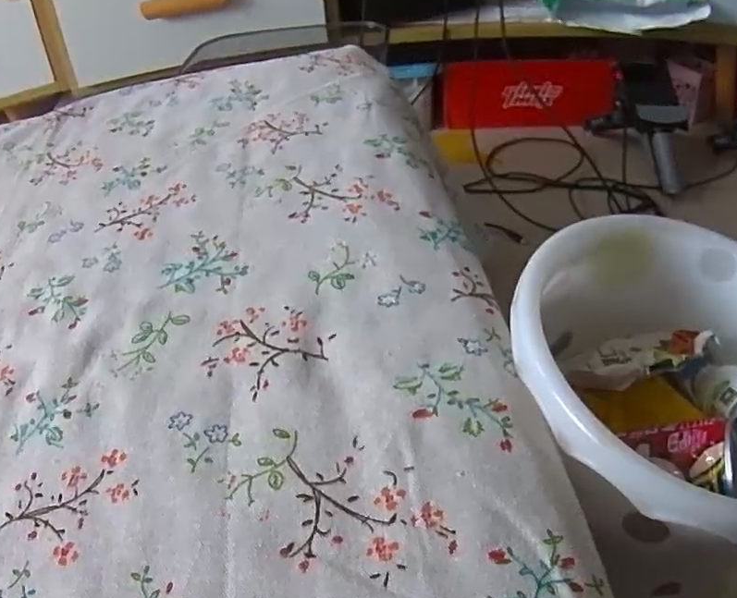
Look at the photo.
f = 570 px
camera range to point (x=209, y=117): 0.44 metres.
sensor-to-point (x=64, y=136) distance: 0.47 metres.
point (x=420, y=83) camera depth: 0.86 metres.
real distance point (x=420, y=83) to point (x=598, y=250): 0.63 metres.
point (x=453, y=116) distance from viewpoint: 0.90 metres.
lens-to-point (x=409, y=247) distance: 0.30 metres.
sensor-to-point (x=257, y=415) distance: 0.23 metres.
Euclidean distance point (x=64, y=136) to point (x=257, y=415): 0.37 metres.
